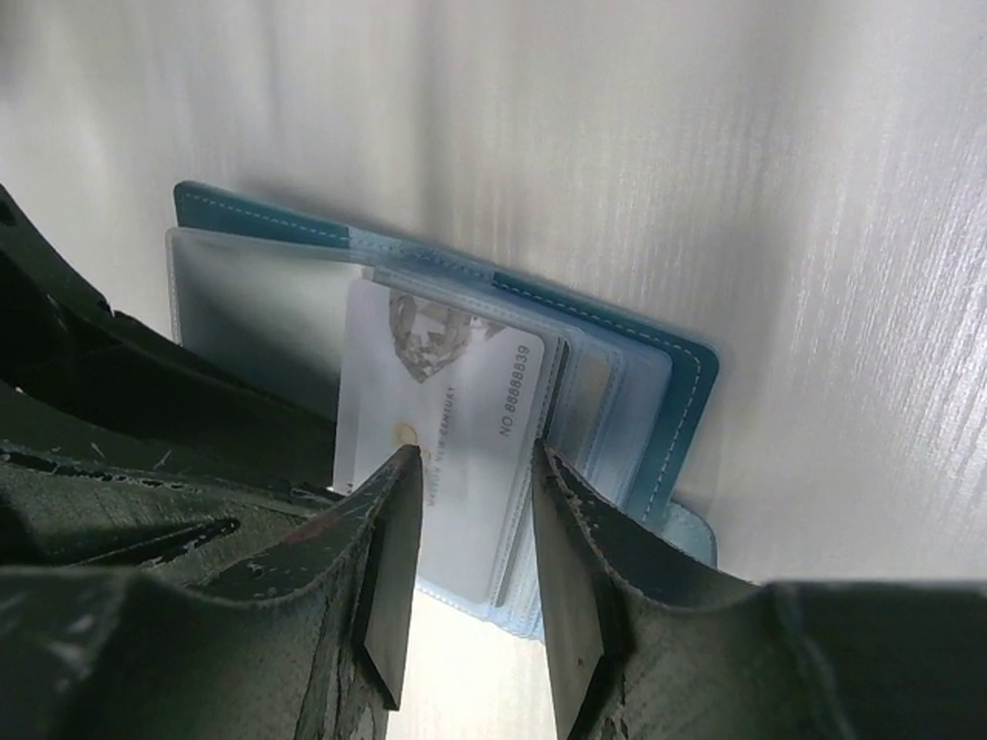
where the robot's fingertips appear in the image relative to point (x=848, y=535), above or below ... above
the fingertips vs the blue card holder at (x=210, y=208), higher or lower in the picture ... lower
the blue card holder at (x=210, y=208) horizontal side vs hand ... left
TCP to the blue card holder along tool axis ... 0.077 meters
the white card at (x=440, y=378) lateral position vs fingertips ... 0.010 meters left
